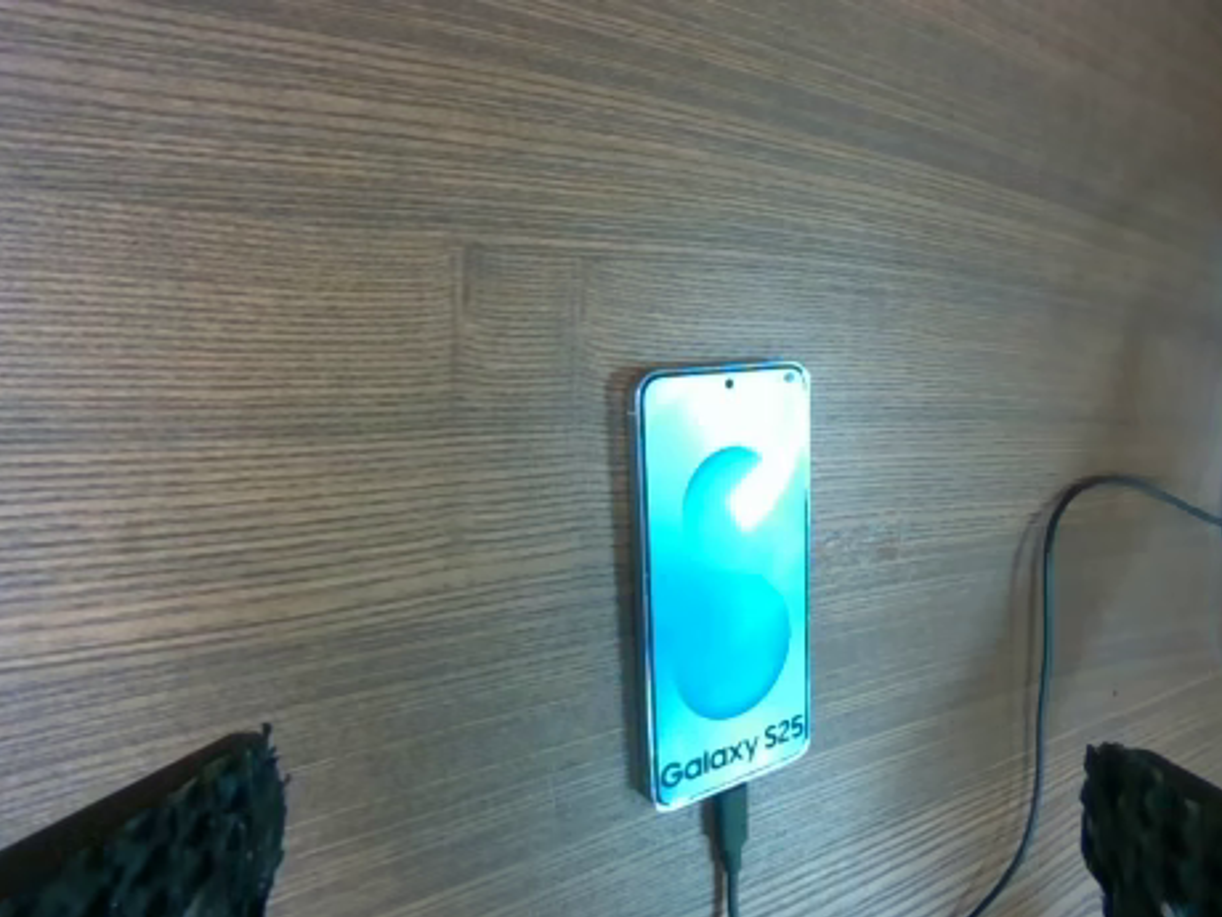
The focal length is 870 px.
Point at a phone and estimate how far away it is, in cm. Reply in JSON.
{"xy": [718, 415], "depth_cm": 27.6}
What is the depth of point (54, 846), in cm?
6.6
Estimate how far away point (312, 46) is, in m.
0.201
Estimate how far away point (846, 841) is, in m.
0.357
